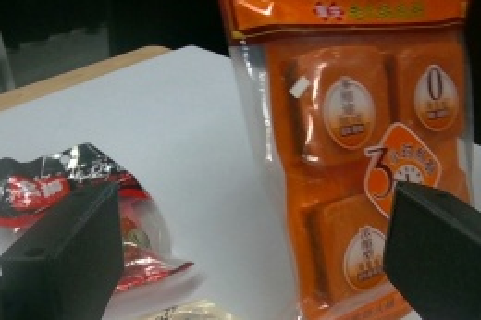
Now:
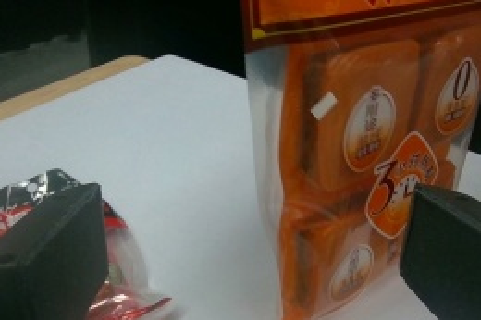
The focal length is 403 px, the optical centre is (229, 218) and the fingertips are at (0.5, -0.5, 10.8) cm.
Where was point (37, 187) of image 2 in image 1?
[69, 159]
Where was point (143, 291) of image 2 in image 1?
[167, 256]
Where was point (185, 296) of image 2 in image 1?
[208, 261]
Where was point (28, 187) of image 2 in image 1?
[61, 159]
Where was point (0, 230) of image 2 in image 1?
[36, 196]
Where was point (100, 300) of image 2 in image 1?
[129, 260]
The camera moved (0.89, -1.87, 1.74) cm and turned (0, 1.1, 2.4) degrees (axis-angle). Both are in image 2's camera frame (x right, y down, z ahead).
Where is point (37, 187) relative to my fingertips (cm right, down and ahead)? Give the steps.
In image 1: (69, 159)
Lens distortion: small
Corrected for the turn = (69, 159) rotated by (0, -1.1, -2.4) degrees = (58, 166)
Parallax in x = 58 - 37 = 21 px
Pixels from centre = 58 - 229 = -171 px
Depth = (focal length · move right - pixels from centre · move ahead) / parallax = (403 · 0.89 - (-171) · 1.74) / 21 = (358.67 - (-297.54)) / 21 = 656.21 / 21 = 31.2 cm
Right of the camera = (x - centre x) · depth / focal length = (37 - 229) · 31.2 / 403 = -14.9 cm
Down from the camera = (y - centre y) · depth / focal length = (187 - 218) · 31.2 / 403 = -2.4 cm
From the fingertips = (right, down, depth) - fingertips = (-14.9, -2.4, 31.2) - (0.5, -0.5, 10.8) = (-15.4, -1.9, 20.4) cm
Between the fingers? no
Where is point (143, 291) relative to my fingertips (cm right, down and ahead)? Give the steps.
In image 1: (167, 256)
Lens distortion: small
Corrected for the turn = (167, 256) rotated by (0, -1.1, -2.4) degrees = (161, 259)
Parallax in y = 259 - 291 = -32 px
Pixels from centre = 259 - 218 = 41 px
Depth = (focal length · move down - pixels from centre · move ahead) / parallax = (403 · (-1.87) - 41 · 1.74) / (-32) = (-753.61 - 71.34) / (-32) = -824.95 / (-32) = 25.8 cm
Right of the camera = (x - centre x) · depth / focal length = (143 - 229) · 25.8 / 403 = -5.5 cm
Down from the camera = (y - centre y) · depth / focal length = (291 - 218) · 25.8 / 403 = 4.7 cm
From the fingertips = (right, down, depth) - fingertips = (-5.5, 4.7, 25.8) - (0.5, -0.5, 10.8) = (-6.0, 5.2, 15.0) cm
Between the fingers? no
